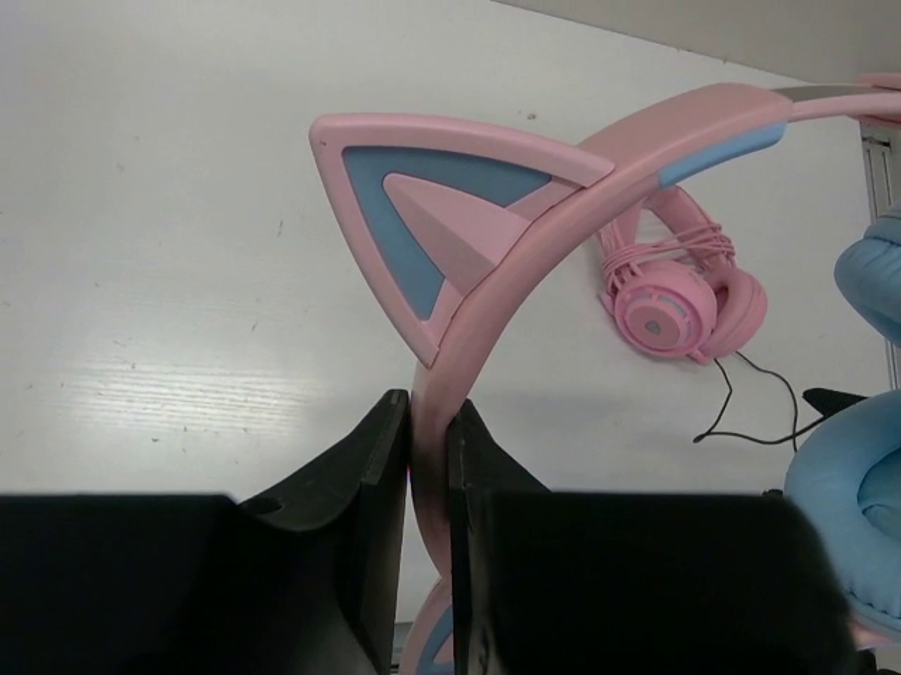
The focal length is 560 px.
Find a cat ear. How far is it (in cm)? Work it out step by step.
Location: (432, 196)
Edge pixels: (359, 116), (505, 252)
Apparent size = √((505 − 359)² + (252 − 116)²) = 200 px
Physical size ≈ 3.6 cm
Depth = focal length × physical size / apparent size = 560 × 3.6 / 200 = 10.1 cm
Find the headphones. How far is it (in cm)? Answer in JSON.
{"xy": [696, 305], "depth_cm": 54.0}
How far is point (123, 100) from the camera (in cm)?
52.5
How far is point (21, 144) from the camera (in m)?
0.49
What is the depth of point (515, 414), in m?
0.58
